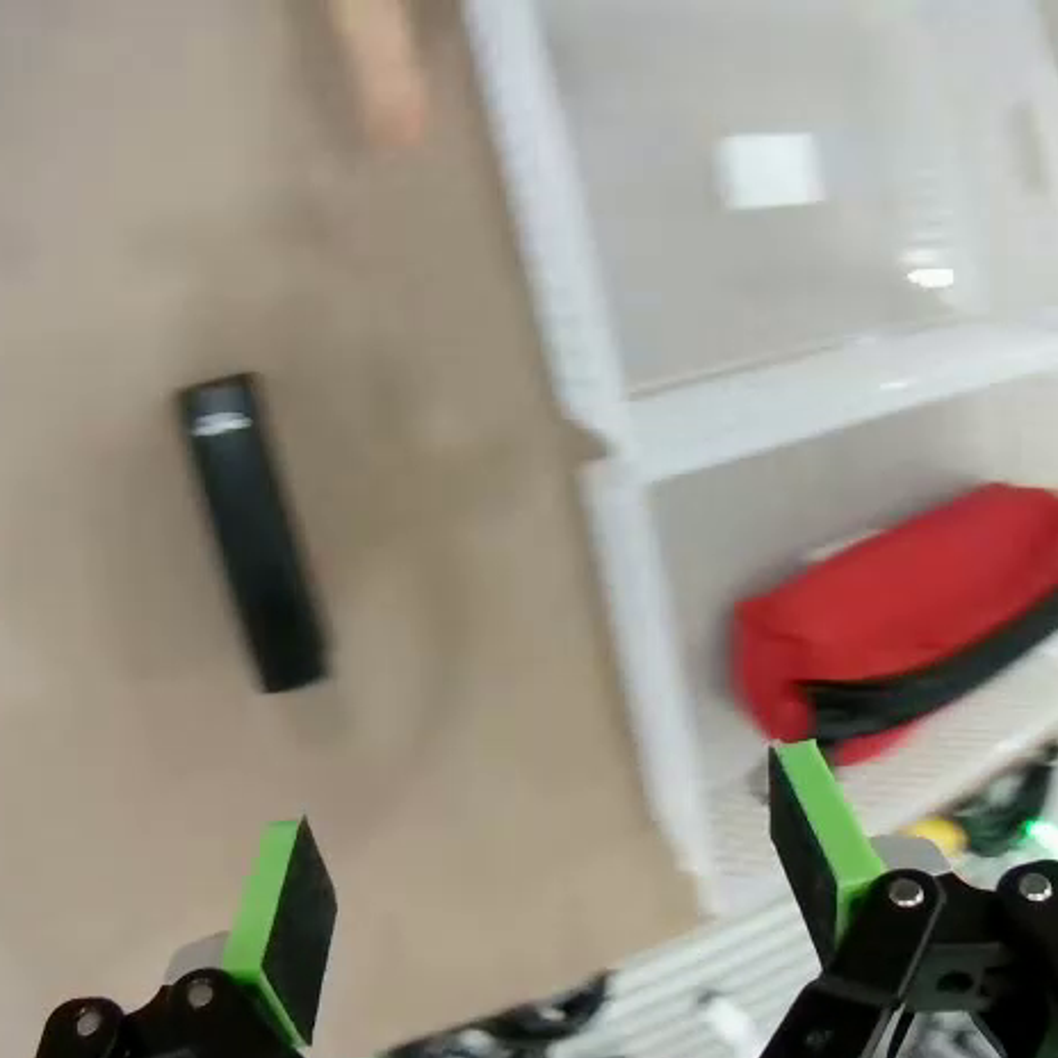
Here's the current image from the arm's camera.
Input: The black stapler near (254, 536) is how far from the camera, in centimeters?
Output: 27.9 centimeters
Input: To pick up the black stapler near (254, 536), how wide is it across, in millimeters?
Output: 30 millimeters
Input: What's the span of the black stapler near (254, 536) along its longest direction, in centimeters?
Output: 11.4 centimeters
